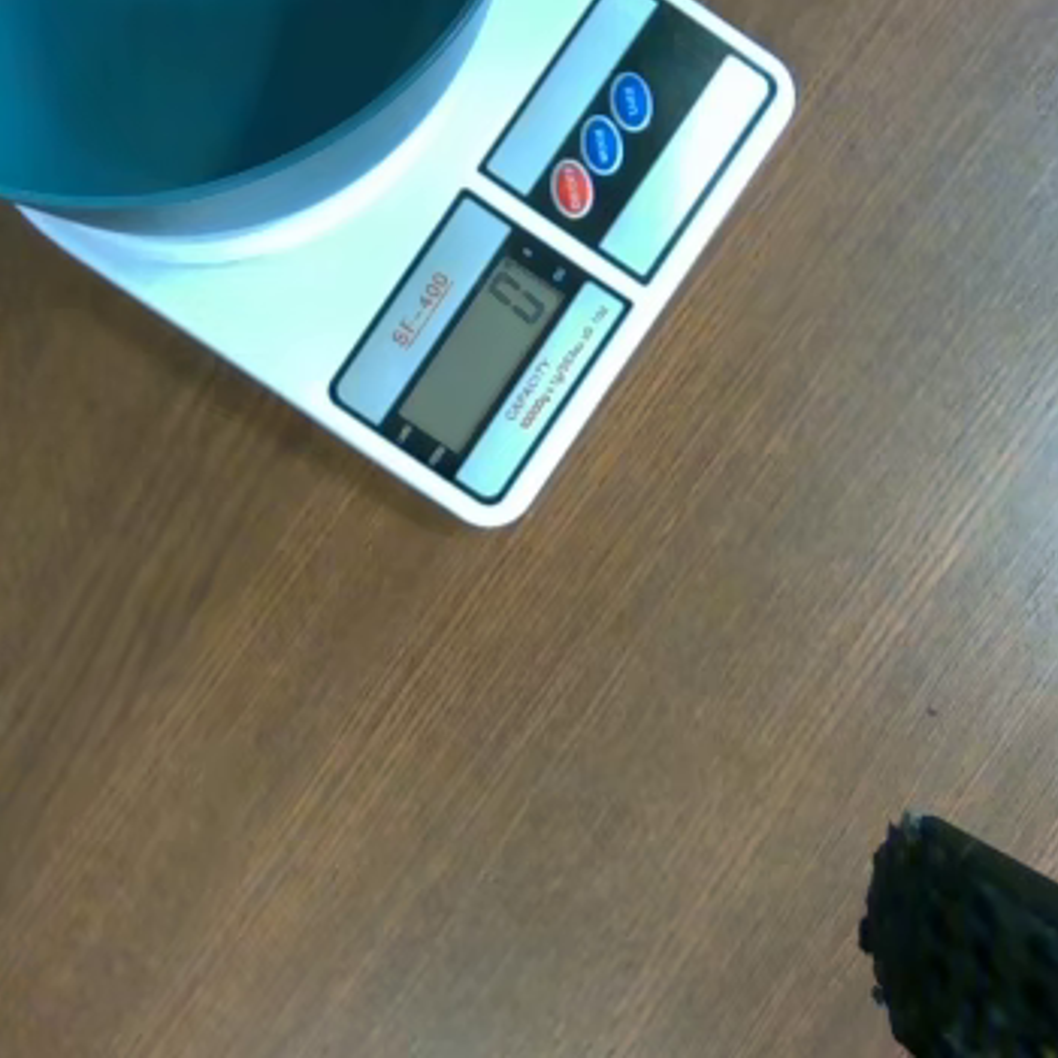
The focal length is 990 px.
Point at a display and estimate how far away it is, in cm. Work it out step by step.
Location: (509, 315)
Edges: (429, 433), (533, 277)
Apparent size = √((533 - 429)² + (433 - 277)²) = 187 px
Actual size ≈ 5.1 cm
Distance = focal length × actual size / apparent size = 990 × 5.1 / 187 = 27.0 cm
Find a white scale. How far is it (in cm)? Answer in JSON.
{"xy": [436, 306], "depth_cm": 26.6}
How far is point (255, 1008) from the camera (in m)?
0.28
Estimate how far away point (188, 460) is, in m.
0.29
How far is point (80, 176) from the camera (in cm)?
25.0
